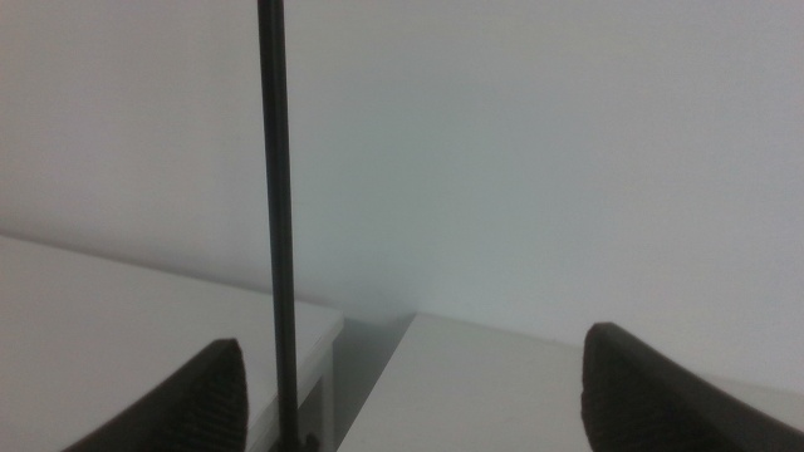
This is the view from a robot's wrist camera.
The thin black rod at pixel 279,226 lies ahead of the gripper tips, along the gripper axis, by 31.4 cm.
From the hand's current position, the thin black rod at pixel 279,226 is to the left.
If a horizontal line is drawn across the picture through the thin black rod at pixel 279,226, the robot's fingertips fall below it.
